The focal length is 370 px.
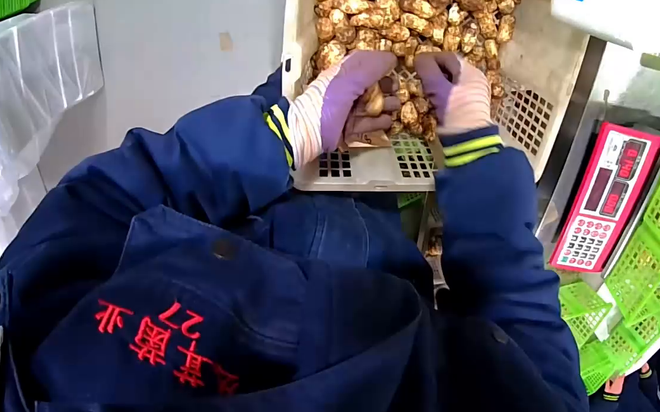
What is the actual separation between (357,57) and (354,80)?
0.053 metres

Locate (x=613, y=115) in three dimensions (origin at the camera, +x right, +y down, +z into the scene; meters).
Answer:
(0.443, -0.144, 0.437)

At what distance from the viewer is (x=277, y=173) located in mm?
330

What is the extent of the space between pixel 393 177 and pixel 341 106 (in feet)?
0.462

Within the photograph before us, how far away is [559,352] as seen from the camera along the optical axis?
0.902 feet

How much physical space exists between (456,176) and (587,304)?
0.561 metres

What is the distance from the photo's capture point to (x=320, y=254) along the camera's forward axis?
0.368 meters

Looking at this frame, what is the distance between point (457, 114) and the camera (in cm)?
36.0

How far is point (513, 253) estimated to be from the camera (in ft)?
1.085

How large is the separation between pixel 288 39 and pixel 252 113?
0.314 feet

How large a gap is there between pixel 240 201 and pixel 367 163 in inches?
7.80

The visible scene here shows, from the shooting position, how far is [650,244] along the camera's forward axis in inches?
15.91

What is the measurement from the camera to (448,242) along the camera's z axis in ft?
1.242

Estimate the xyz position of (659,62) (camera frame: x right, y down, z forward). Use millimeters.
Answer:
(510, -231, 368)

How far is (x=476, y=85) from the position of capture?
358 mm

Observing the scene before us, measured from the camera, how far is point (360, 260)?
37.8 cm

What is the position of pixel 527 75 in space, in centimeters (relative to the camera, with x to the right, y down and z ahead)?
(27.9, -19.2, 44.8)
